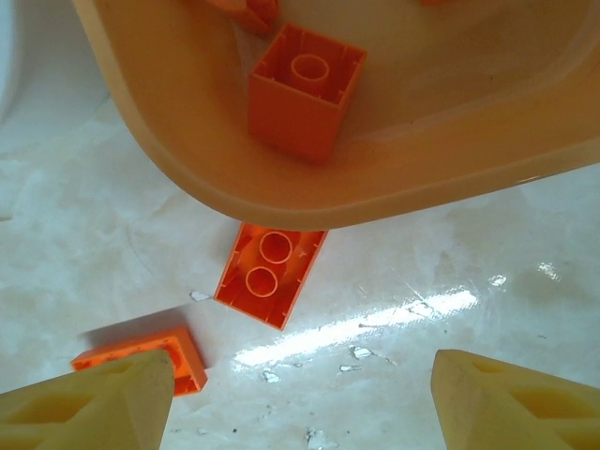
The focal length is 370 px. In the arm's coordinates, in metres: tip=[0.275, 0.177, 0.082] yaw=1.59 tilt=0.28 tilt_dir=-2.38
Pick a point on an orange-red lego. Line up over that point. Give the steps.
Orange-red lego: pixel (269, 264)
Spot straight below the gripper: (332, 267)
Gap right in the image ≈ -0.023 m
Gap up in the image ≈ 0.007 m
Image right, in the arm's axes = (cos(yaw), sin(yaw)) = (cos(1.59), sin(1.59)) = (-0.019, 1.000)
Image up, in the arm's axes = (-sin(yaw), cos(yaw)) = (-1.000, -0.019)
Move = gap right * image right + gap up * image up = -0.023 * (-0.019, 1.000) + 0.007 * (-1.000, -0.019) = (-0.007, -0.023) m
Goal = tip + move = (0.275, 0.177) + (-0.007, -0.023) = (0.268, 0.154) m
Length of the move = sqrt((-0.007)^2 + (-0.023)^2) = 0.024 m
Lined up before the move (within 0.02 m)? 0.024 >= 0.02, so no
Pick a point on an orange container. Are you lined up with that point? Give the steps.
Orange container: pixel (475, 102)
Spot straight below the gripper: (332, 267)
Gap right in the image ≈ 0.051 m
Gap up in the image ≈ 0.069 m
Image right, in the arm's axes = (cos(yaw), sin(yaw)) = (cos(1.59), sin(1.59)) = (-0.019, 1.000)
Image up, in the arm's axes = (-sin(yaw), cos(yaw)) = (-1.000, -0.019)
Move = gap right * image right + gap up * image up = 0.051 * (-0.019, 1.000) + 0.069 * (-1.000, -0.019) = (-0.070, 0.050) m
Goal = tip + move = (0.275, 0.177) + (-0.070, 0.050) = (0.205, 0.227) m
Length of the move = sqrt((-0.070)^2 + 0.050^2) = 0.086 m
Lined up (within 0.02 m)? 0.086 >= 0.02, so no
